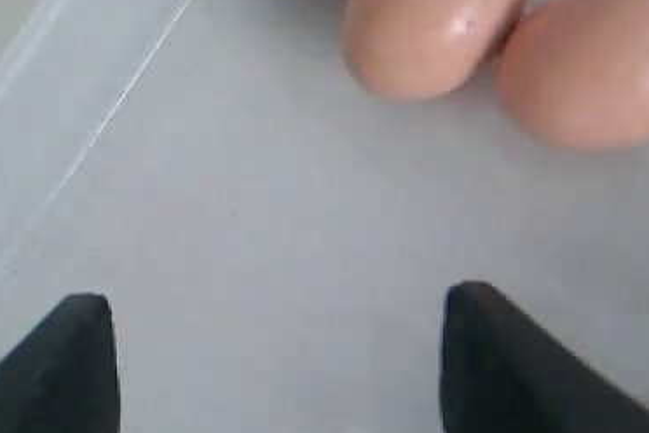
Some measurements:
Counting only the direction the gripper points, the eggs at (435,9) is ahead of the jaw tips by 11.2 cm.
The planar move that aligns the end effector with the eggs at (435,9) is 4.2 cm right and 2.2 cm up.
